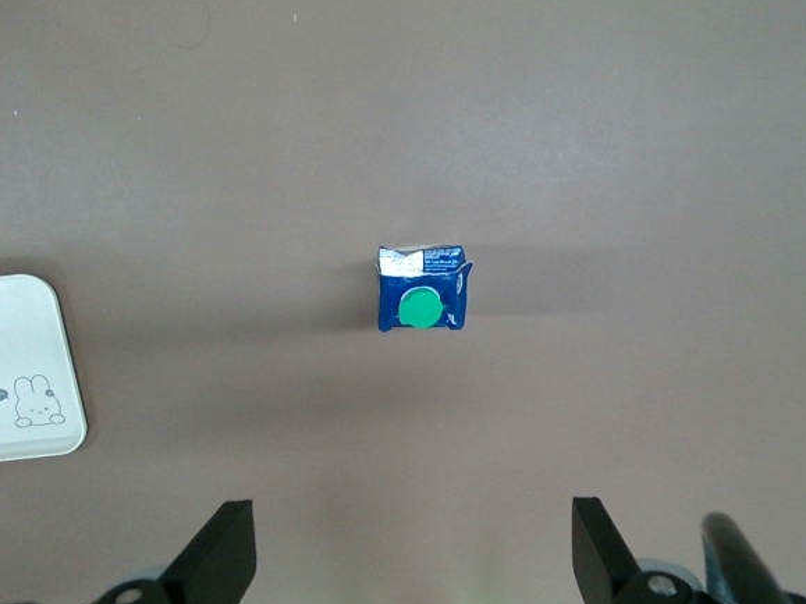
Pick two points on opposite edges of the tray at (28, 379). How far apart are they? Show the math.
Physical size ~ 21.8 cm
Edge pixels: (43, 280), (43, 457)
Size in pixels = 457 - 280 = 177 px
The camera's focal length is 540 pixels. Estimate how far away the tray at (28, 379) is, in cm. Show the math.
Depth = focal length * physical size / size in pixels = 540 * 21.8 / 177 = 66.5 cm
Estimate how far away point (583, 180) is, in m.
0.60
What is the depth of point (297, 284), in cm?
62.5
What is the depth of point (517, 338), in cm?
63.7
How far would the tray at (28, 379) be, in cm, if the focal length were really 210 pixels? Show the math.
Depth = focal length * physical size / size in pixels = 210 * 21.8 / 177 = 25.9 cm
